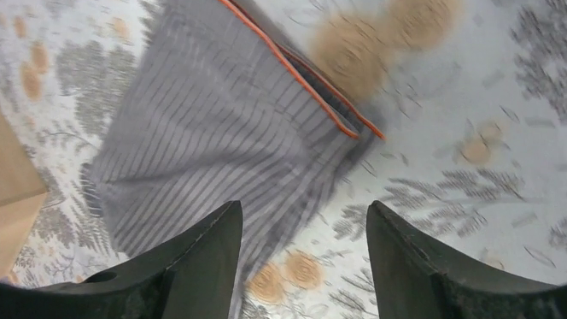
1. Check the distance from my fingertips to the orange-piped waistband. In inches, please. Just the number.
5.2
2. Which way to the grey striped underwear from the tool tip, left or right?
left
3. Quick check: fingertips to the grey striped underwear, along the approach axis, how far (inches)? Just the number.
3.8
